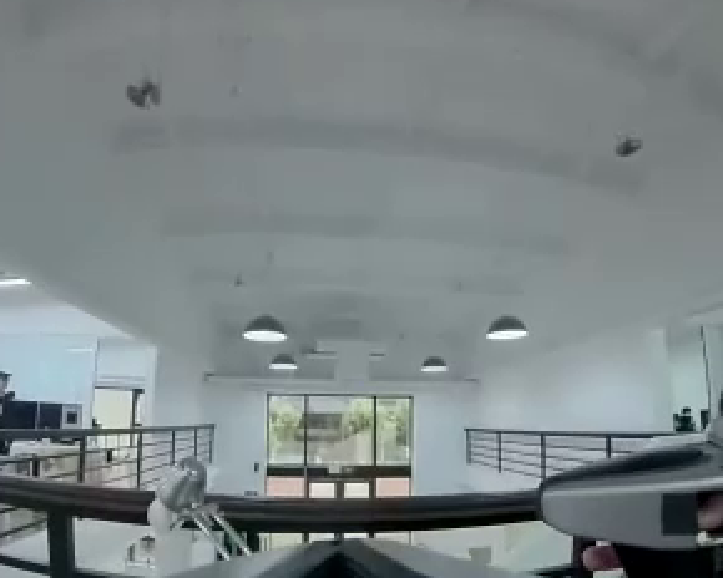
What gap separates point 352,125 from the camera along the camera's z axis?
3351 millimetres

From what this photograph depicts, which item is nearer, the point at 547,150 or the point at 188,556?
the point at 547,150

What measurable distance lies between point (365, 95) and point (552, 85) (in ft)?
4.97

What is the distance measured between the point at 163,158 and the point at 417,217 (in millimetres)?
2857

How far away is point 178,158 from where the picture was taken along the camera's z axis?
3.46 m

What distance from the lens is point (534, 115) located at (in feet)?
10.38

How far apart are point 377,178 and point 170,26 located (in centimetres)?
236.8

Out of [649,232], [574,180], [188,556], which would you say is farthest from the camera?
[188,556]

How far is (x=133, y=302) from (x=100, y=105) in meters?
2.23

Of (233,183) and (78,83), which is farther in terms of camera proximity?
(233,183)

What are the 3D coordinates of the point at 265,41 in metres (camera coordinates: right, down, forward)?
(-0.639, -1.794, 2.468)

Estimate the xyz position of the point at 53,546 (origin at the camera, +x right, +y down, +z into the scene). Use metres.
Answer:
(-0.776, 0.624, 0.621)

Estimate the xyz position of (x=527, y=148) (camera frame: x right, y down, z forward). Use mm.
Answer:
(1608, -1399, 3547)

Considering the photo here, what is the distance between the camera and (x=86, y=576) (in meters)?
0.61

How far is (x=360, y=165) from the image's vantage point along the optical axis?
3808 millimetres

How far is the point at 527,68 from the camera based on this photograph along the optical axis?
2720 mm

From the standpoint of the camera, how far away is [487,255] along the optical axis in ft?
17.01

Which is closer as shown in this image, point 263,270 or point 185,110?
point 185,110

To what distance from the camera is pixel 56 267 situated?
2.60 m

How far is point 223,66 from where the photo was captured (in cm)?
260.9

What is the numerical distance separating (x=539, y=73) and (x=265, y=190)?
283.8cm

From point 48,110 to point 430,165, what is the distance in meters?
3.37

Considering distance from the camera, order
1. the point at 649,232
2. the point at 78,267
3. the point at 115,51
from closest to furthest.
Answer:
the point at 115,51, the point at 78,267, the point at 649,232
